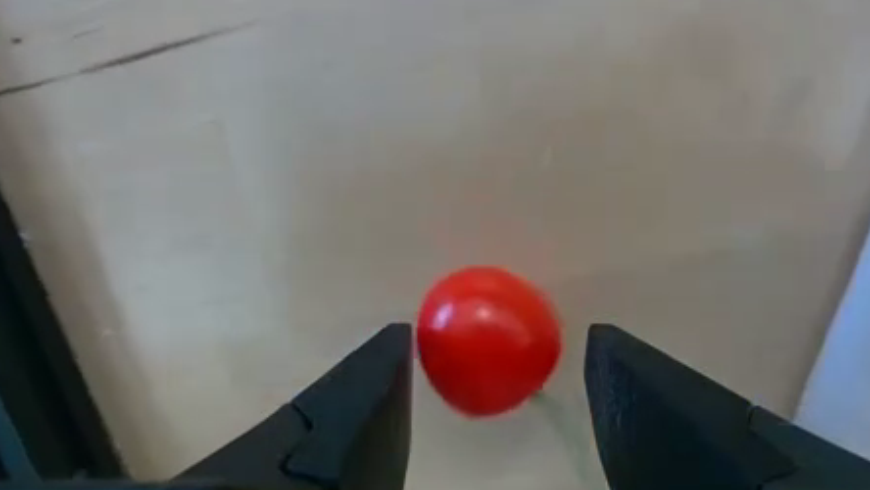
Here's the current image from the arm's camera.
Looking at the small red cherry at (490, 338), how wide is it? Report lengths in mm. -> 26 mm, roughly.
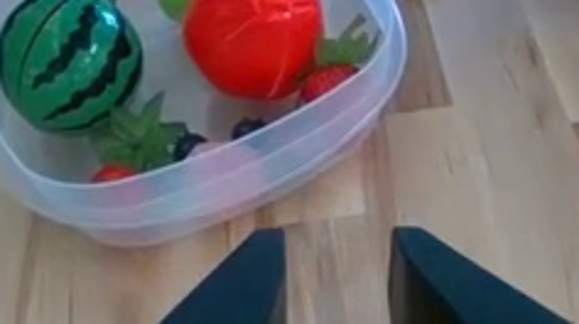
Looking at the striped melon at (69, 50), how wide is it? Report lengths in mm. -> 55 mm, roughly.
